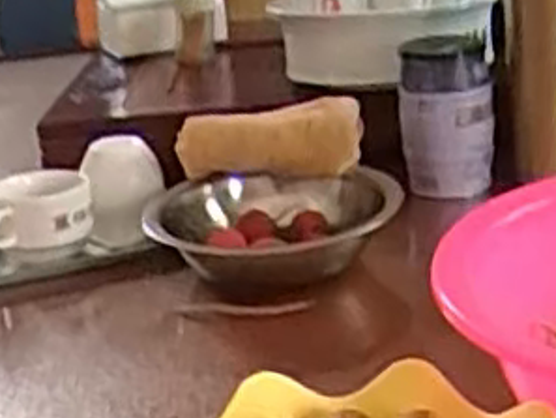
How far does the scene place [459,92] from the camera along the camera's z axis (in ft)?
3.33

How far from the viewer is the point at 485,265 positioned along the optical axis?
2.203ft

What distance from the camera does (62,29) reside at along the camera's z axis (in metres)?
2.35

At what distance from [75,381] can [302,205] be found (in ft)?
0.91

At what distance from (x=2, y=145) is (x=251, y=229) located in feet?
2.05

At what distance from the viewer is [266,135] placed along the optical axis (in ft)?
3.22

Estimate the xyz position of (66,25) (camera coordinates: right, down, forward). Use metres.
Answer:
(-0.422, -0.367, 2.350)

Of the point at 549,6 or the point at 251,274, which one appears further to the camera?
the point at 549,6

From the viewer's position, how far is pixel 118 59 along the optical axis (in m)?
1.42

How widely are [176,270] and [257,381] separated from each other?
1.175 feet

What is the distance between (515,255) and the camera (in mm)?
698

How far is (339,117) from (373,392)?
1.347 ft

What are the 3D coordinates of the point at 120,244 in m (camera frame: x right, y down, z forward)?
(-0.132, 0.029, 0.998)

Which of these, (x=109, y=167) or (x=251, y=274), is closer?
(x=251, y=274)

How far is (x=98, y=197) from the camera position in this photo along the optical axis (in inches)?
39.51

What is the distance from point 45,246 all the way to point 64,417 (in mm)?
241

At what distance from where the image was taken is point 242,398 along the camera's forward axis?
0.60m

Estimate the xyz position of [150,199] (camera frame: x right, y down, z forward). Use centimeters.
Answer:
(-10.6, -0.8, 98.4)

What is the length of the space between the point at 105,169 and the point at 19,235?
97 mm

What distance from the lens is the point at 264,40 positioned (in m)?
1.44
